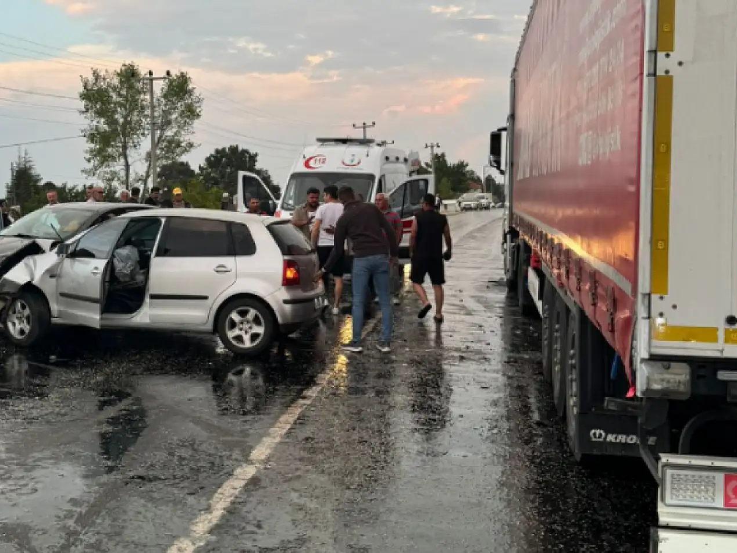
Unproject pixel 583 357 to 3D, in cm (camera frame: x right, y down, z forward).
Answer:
(128, 48, 575)

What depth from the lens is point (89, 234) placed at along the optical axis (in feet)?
35.2

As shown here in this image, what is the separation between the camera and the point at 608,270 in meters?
4.37

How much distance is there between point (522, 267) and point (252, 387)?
6.34m

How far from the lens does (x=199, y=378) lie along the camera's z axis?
924 cm

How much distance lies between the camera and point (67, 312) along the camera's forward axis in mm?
10584

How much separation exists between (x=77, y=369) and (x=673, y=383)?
7244mm

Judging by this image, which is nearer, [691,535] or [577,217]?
[691,535]

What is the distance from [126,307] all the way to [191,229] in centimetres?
112

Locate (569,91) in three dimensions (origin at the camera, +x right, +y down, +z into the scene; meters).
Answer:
(1.38, -1.27, 6.62)

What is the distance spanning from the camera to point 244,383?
29.7ft

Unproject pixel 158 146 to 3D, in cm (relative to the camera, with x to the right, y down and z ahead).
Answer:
(-1457, -899, 6566)

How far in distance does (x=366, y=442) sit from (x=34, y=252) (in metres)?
6.37

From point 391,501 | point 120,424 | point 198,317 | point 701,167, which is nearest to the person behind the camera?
point 701,167

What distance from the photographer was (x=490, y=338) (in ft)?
39.9

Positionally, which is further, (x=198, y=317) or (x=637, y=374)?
(x=198, y=317)

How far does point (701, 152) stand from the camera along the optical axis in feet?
11.7

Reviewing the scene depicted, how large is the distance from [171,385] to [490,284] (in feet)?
37.5

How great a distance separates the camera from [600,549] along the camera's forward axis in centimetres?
495

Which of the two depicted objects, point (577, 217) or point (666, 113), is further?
point (577, 217)

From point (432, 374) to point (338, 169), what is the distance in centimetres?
1132

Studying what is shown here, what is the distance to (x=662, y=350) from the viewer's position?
3653 millimetres

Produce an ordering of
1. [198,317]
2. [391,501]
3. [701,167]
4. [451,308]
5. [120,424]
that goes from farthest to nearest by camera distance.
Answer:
[451,308], [198,317], [120,424], [391,501], [701,167]
